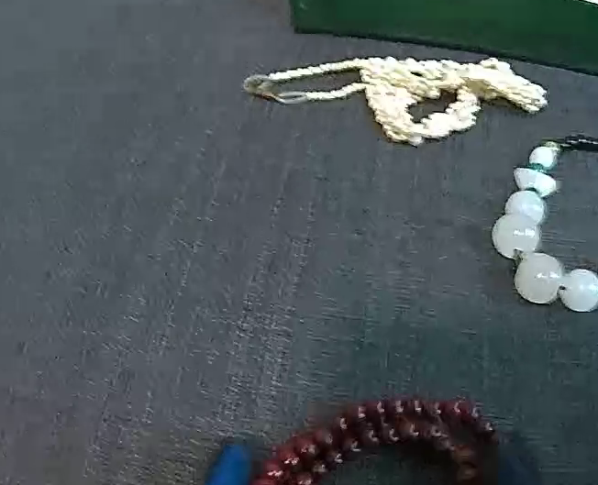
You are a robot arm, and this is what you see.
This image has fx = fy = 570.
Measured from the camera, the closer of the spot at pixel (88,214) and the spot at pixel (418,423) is the spot at pixel (418,423).
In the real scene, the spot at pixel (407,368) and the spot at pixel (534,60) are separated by 0.16 m, point to point.
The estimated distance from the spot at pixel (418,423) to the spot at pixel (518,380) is 0.03 m.
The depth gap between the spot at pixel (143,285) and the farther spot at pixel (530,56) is 0.06 m.
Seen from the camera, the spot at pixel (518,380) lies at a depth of 0.13 m.
